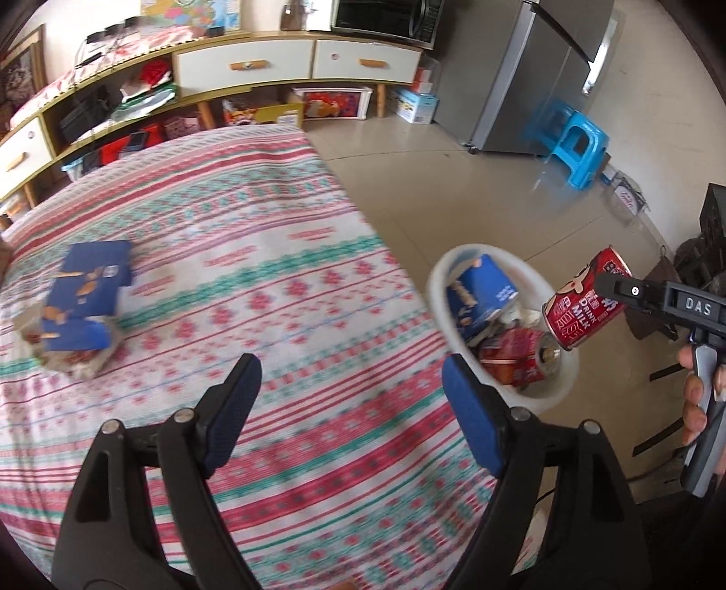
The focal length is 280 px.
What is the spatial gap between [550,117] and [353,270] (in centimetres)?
166.2

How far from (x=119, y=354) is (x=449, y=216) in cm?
83.5

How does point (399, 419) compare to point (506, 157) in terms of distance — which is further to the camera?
point (506, 157)

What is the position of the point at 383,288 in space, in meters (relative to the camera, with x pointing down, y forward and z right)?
(0.002, 0.212, 0.025)

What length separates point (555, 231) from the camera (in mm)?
890

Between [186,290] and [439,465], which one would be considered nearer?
[439,465]

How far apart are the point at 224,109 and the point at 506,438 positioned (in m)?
1.10

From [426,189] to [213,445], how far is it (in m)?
0.91

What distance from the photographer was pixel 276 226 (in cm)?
22.5

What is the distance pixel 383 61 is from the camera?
0.86 metres

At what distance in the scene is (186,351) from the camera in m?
0.15

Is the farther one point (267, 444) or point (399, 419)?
point (399, 419)

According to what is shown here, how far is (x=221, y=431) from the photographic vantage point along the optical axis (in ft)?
0.22

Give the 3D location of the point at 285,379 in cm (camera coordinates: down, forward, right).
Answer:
(5.6, 15.8, -3.9)

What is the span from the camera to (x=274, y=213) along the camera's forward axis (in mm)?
232

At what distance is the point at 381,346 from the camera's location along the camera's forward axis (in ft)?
0.60

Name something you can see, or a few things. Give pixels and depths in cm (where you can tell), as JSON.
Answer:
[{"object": "long cabinet", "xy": [250, 64], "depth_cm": 66.5}, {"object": "bin", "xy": [563, 377], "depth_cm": 20.3}, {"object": "patterned tablecloth", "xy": [272, 254], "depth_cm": 20.7}, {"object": "crushed red can", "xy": [513, 359], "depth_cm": 24.8}, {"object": "fridge", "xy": [536, 77]}, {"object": "blue carton", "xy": [481, 291], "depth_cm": 26.4}]

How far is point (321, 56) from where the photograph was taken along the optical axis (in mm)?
752
